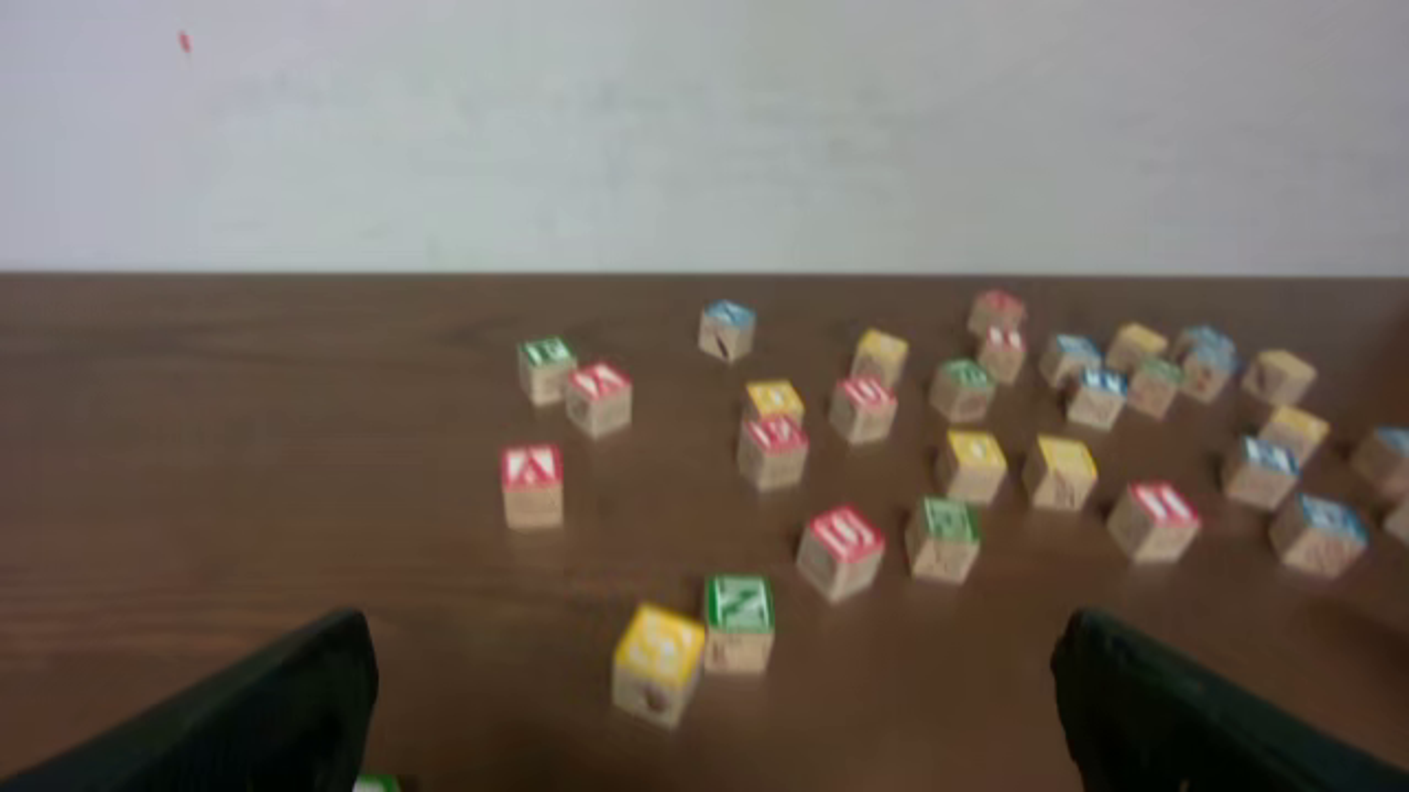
- Getting the yellow block at 663,641 to the cube at 1317,535 means moving it which way on screen, right or left?
= right
- width of the yellow block at 663,641 less than 2 cm?
= no
